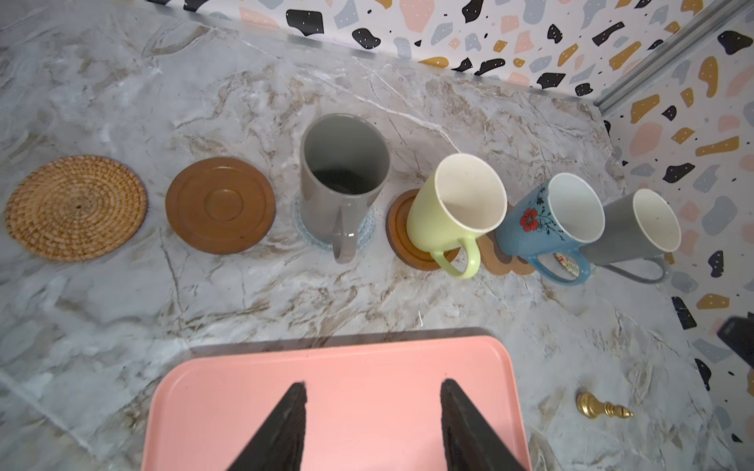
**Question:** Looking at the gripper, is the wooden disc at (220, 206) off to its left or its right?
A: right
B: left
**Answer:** B

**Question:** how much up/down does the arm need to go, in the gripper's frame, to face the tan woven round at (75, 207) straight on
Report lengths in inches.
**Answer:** up 0.2 in

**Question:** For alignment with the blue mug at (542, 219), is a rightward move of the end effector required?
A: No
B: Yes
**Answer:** B

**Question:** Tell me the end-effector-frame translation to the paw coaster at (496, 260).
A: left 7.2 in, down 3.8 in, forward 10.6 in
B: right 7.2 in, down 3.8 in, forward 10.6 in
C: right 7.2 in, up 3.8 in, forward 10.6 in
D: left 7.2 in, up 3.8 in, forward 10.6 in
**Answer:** B

